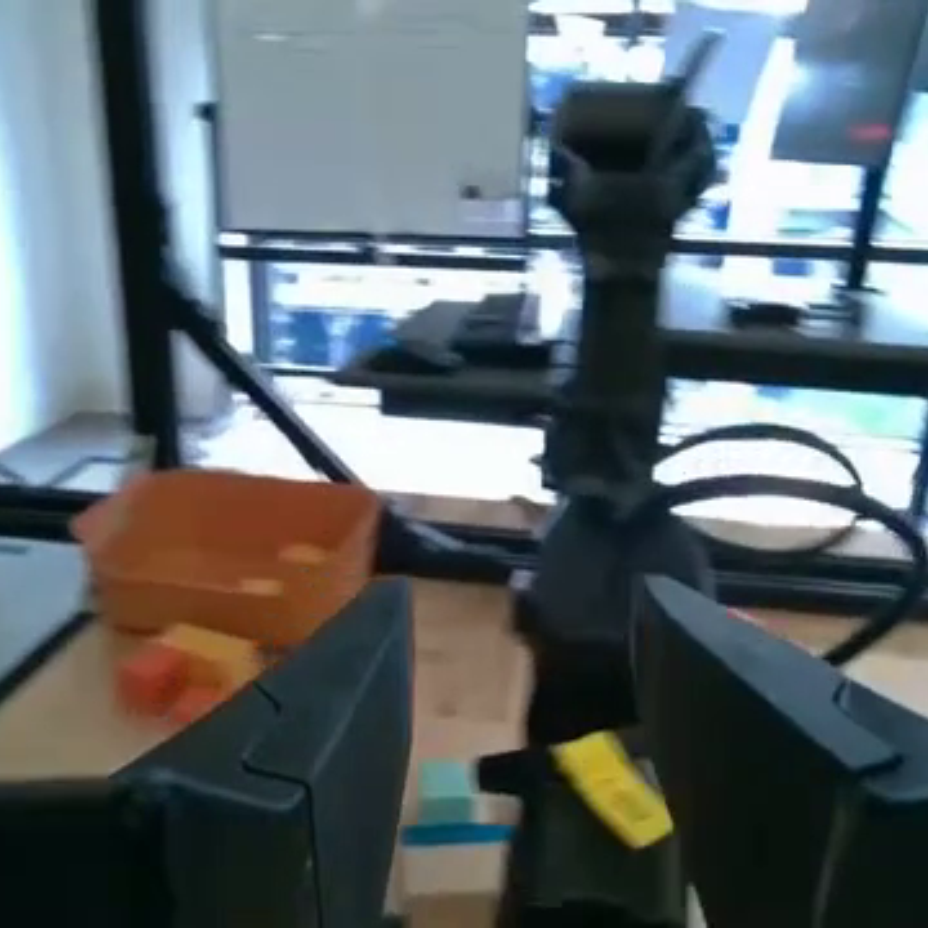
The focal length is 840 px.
| the orange block at pixel [155, 671] physical width | 4.1 centimeters |
| depth of the orange block at pixel [155, 671] | 51.8 centimeters |
